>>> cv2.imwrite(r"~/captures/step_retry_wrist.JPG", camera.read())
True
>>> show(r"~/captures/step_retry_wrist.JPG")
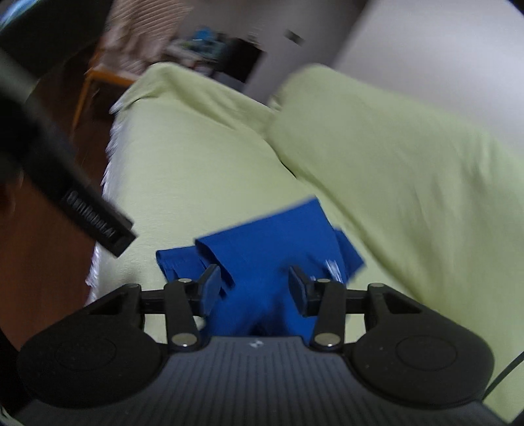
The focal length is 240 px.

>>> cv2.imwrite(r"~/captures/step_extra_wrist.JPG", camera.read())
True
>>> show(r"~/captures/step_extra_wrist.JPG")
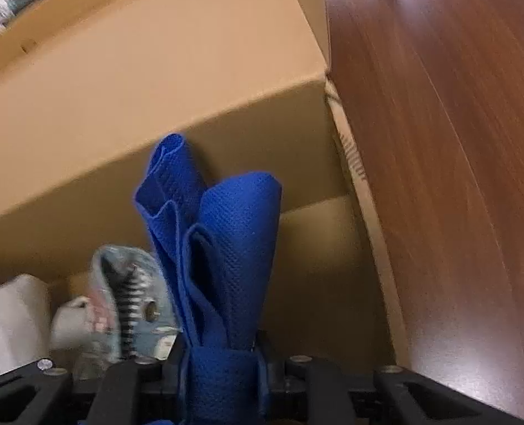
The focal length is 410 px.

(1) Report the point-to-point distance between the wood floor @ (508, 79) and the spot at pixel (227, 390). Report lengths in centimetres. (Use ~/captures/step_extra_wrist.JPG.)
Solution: 55.7
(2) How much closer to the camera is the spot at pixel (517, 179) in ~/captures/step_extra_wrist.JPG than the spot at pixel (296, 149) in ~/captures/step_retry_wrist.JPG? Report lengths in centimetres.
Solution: 47.5
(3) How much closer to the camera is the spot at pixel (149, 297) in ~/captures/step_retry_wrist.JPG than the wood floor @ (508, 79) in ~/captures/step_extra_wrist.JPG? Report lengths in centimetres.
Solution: 38.7
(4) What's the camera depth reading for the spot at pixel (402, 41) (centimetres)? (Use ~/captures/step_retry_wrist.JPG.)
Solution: 107.2
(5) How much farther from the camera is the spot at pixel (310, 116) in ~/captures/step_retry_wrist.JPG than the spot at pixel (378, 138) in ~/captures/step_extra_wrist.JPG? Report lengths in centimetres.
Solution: 39.7
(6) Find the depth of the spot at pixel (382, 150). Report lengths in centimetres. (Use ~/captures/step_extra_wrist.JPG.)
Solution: 49.6
